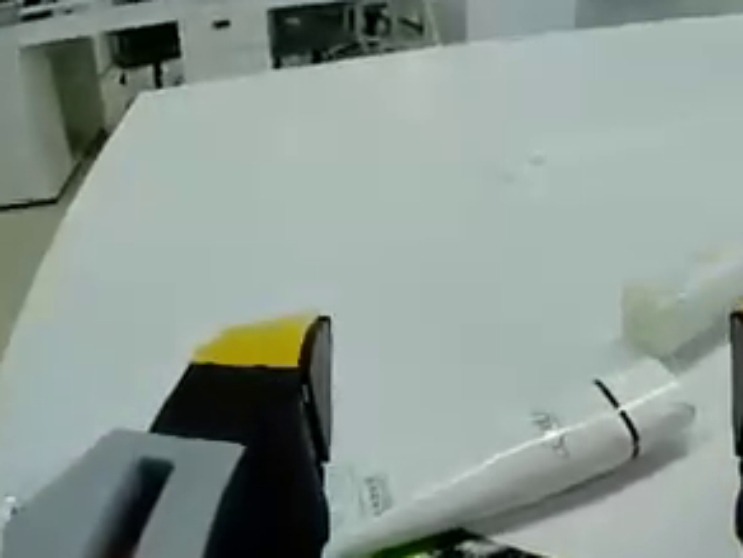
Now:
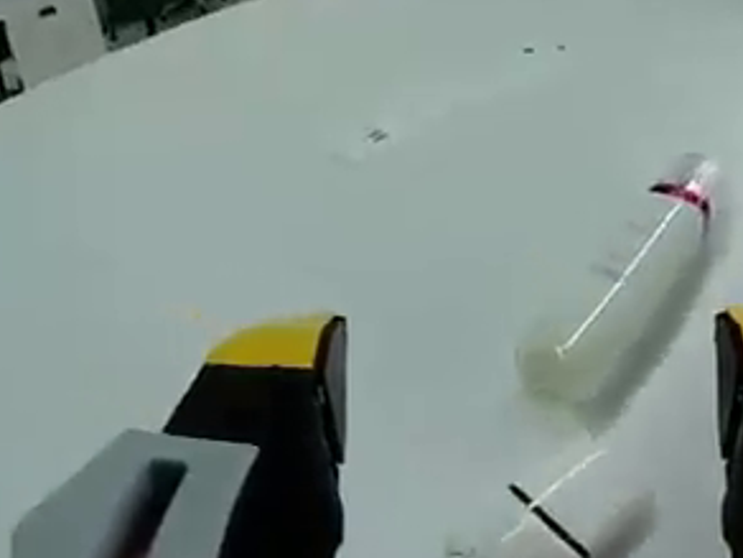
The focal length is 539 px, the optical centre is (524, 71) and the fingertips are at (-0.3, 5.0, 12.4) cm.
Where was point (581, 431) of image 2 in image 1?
[661, 367]
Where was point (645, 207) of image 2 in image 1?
out of view
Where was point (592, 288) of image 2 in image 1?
[692, 267]
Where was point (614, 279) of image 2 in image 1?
[711, 264]
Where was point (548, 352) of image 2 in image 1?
[651, 303]
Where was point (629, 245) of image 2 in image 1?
[727, 244]
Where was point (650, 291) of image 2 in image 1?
[735, 285]
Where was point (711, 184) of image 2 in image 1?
out of view
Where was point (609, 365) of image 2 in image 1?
[693, 332]
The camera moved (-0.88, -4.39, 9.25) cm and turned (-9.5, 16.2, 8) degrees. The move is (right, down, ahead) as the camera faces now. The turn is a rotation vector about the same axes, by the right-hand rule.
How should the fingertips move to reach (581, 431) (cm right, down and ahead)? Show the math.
In image 1: (661, 367)
Lens distortion: too large to triangulate
Depth ≈ 19.2 cm
Right of the camera ≈ 2.4 cm
Down from the camera ≈ 15.4 cm
Offset = (right, down, depth) - fingertips = (2.4, 15.4, 19.2) - (-0.3, 5.0, 12.4) = (2.7, 10.4, 6.8) cm
Would the fingertips close on that exact spot? no
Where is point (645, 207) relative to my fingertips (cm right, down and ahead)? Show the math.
In image 1: out of view, so can't triangulate
Depth ≈ 27.6 cm
Right of the camera ≈ 6.4 cm
Down from the camera ≈ 7.2 cm
Offset = (right, down, depth) - fingertips = (6.4, 7.2, 27.6) - (-0.3, 5.0, 12.4) = (6.7, 2.2, 15.2) cm
Would the fingertips close on that exact spot? no
